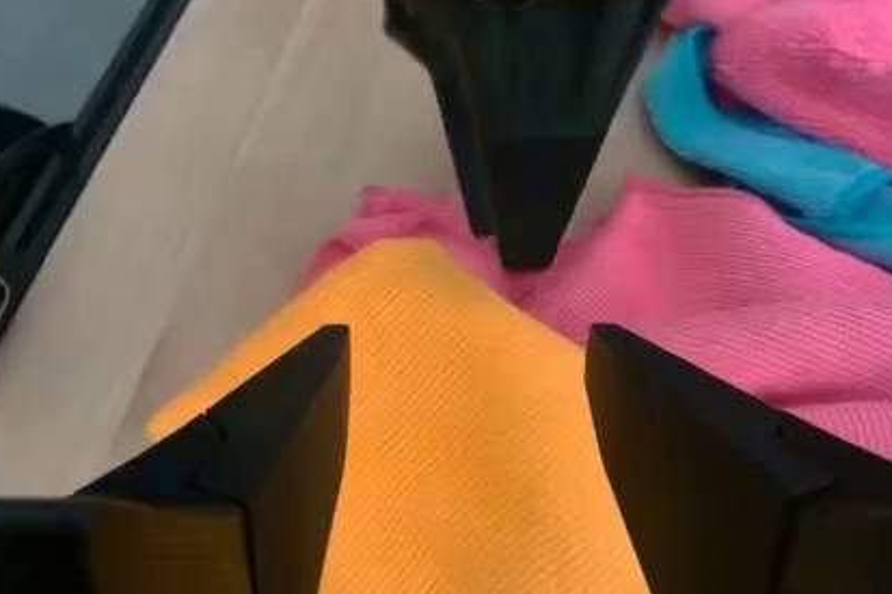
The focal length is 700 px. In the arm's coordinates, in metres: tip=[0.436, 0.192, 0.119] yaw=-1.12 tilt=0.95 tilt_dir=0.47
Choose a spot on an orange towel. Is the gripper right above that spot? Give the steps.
Orange towel: pixel (478, 530)
Where the gripper would land: (463, 489)
Error right in the image ~ 0.003 m
Error up in the image ~ -0.009 m
Image right, in the arm's axes = (cos(yaw), sin(yaw)) = (cos(-1.12), sin(-1.12)) = (0.436, -0.900)
Image up, in the arm's axes = (-sin(yaw), cos(yaw)) = (0.900, 0.436)
Move = error right * image right + error up * image up = 0.003 * (0.436, -0.900) + (-0.009) * (0.900, 0.436) = (-0.007, -0.007) m
Goal = tip + move = (0.436, 0.192) + (-0.007, -0.007) = (0.429, 0.185) m
Length of the move = sqrt((-0.007)**2 + (-0.007)**2) = 0.010 m
Lined up (within 0.02 m)? 0.010 < 0.02, so yes
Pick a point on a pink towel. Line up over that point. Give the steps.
Pink towel: pixel (862, 52)
Where the gripper would land: (463, 489)
Error right in the image ~ 0.150 m
Error up in the image ~ 0.149 m
Image right, in the arm's axes = (cos(yaw), sin(yaw)) = (cos(-1.12), sin(-1.12)) = (0.436, -0.900)
Image up, in the arm's axes = (-sin(yaw), cos(yaw)) = (0.900, 0.436)
Move = error right * image right + error up * image up = 0.150 * (0.436, -0.900) + 0.149 * (0.900, 0.436) = (0.200, -0.070) m
Goal = tip + move = (0.436, 0.192) + (0.200, -0.070) = (0.636, 0.122) m
Length of the move = sqrt(0.200**2 + (-0.070)**2) = 0.212 m
Lined up before moving (within 0.02 m)? 0.212 >= 0.02, so no
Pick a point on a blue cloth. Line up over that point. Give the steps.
Blue cloth: pixel (843, 197)
Where the gripper would land: (463, 489)
Error right in the image ~ 0.129 m
Error up in the image ~ 0.092 m
Image right, in the arm's axes = (cos(yaw), sin(yaw)) = (cos(-1.12), sin(-1.12)) = (0.436, -0.900)
Image up, in the arm's axes = (-sin(yaw), cos(yaw)) = (0.900, 0.436)
Move = error right * image right + error up * image up = 0.129 * (0.436, -0.900) + 0.092 * (0.900, 0.436) = (0.139, -0.076) m
Goal = tip + move = (0.436, 0.192) + (0.139, -0.076) = (0.575, 0.116) m
Length of the move = sqrt(0.139**2 + (-0.076)**2) = 0.158 m
Lined up before moving (within 0.02 m)? 0.158 >= 0.02, so no
